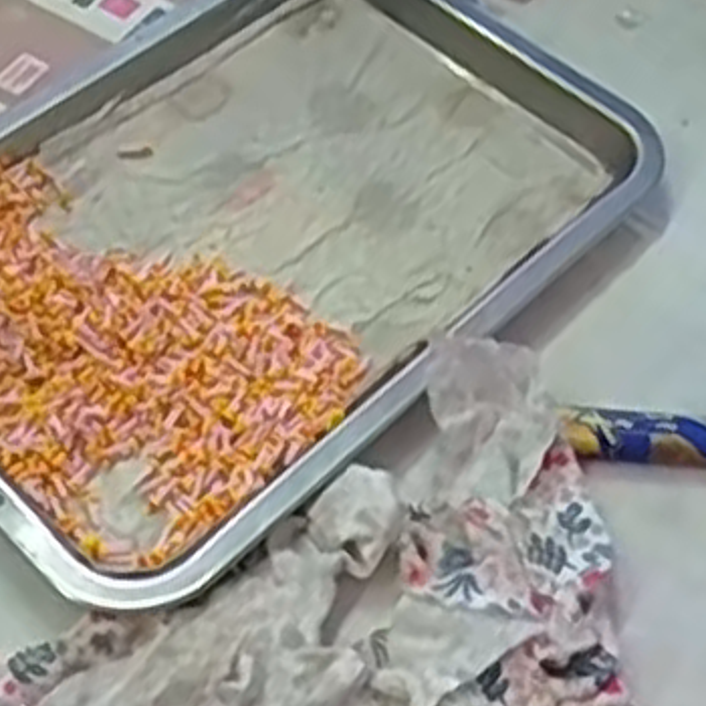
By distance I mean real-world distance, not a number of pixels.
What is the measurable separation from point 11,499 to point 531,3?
13.60 inches

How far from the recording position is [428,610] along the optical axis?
1.375 feet

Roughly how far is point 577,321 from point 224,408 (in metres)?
0.144

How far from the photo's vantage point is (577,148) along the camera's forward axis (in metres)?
0.554

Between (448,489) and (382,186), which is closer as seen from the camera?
(448,489)

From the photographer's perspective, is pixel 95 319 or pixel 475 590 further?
pixel 95 319

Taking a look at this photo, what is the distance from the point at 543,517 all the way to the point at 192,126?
9.12 inches

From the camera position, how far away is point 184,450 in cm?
45.6

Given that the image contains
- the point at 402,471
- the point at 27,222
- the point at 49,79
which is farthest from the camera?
the point at 49,79

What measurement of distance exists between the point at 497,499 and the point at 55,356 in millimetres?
167

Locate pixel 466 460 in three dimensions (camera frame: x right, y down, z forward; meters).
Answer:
(0.041, 0.039, 0.464)

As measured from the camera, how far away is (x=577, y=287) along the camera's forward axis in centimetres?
51.7

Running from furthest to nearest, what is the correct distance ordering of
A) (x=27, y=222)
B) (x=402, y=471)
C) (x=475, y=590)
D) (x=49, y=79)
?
(x=49, y=79)
(x=27, y=222)
(x=402, y=471)
(x=475, y=590)

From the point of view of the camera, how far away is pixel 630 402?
493mm

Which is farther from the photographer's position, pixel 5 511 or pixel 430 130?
pixel 430 130

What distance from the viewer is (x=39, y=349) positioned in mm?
462

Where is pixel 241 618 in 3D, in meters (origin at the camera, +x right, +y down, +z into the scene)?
(-0.036, 0.086, 0.416)

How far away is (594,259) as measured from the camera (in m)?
0.522

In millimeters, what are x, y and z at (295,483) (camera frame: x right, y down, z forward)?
(-19, 44, 432)

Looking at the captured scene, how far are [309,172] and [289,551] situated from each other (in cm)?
17.8

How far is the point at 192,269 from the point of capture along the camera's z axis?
0.498 m

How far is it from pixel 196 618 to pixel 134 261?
0.153 m

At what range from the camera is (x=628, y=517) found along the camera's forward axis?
1.486 ft
